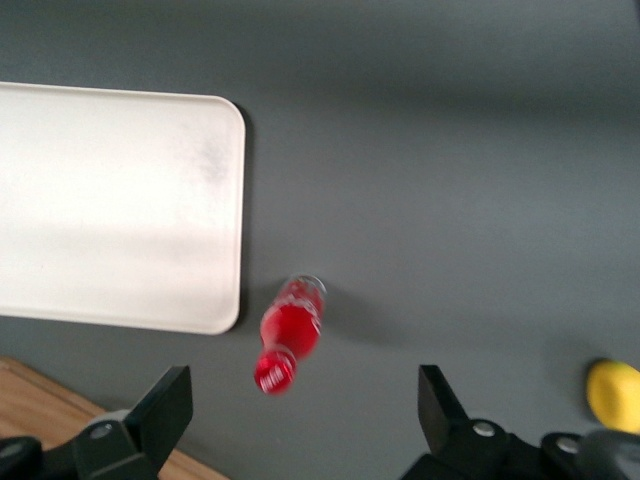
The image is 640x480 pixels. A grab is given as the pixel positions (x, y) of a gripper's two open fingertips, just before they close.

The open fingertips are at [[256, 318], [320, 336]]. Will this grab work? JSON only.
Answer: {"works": false, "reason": "slips"}

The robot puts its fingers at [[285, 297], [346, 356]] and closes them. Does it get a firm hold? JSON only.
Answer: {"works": false, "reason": "misses"}

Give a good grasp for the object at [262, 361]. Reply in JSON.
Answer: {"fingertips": [[250, 337], [313, 357]]}

